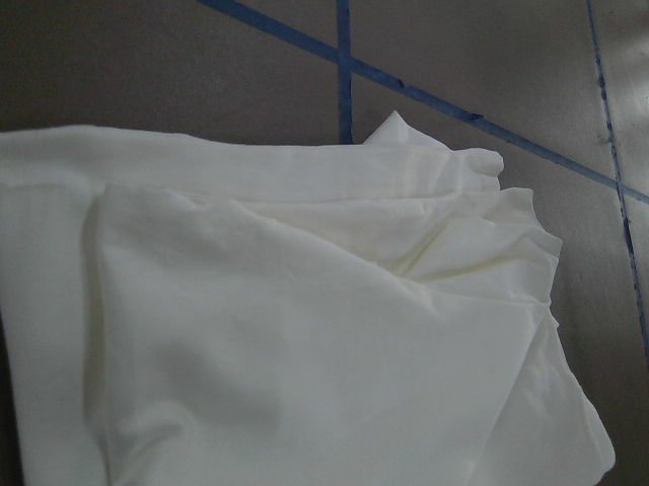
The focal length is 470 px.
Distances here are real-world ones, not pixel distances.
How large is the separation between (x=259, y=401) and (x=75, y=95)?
13.8cm

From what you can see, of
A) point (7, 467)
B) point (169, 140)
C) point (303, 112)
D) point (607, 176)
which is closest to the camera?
point (7, 467)

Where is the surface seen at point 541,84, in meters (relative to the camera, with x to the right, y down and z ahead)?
(0.204, -0.153, 0.445)

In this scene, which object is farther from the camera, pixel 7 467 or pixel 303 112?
pixel 303 112

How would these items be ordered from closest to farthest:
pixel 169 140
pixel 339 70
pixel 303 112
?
1. pixel 169 140
2. pixel 303 112
3. pixel 339 70

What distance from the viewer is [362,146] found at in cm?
24.2

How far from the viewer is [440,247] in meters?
0.271

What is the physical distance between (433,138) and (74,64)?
0.728ft

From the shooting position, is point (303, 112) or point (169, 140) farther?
point (303, 112)

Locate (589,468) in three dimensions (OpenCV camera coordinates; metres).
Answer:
(0.181, 0.153, 0.321)

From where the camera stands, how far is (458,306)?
9.75 inches

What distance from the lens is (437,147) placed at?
0.310 meters

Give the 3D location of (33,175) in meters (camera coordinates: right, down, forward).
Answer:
(-0.099, -0.024, 0.160)

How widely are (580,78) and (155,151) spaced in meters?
0.497

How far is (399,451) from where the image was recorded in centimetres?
21.9

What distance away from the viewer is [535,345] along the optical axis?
333 millimetres

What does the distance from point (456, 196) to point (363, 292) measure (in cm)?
11.6

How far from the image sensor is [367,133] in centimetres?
28.3

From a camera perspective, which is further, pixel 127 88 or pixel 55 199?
pixel 127 88

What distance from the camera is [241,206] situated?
0.618ft

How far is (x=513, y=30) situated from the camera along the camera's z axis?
16.99 inches

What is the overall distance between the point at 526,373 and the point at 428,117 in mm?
187

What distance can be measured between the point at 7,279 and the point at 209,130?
0.103 meters
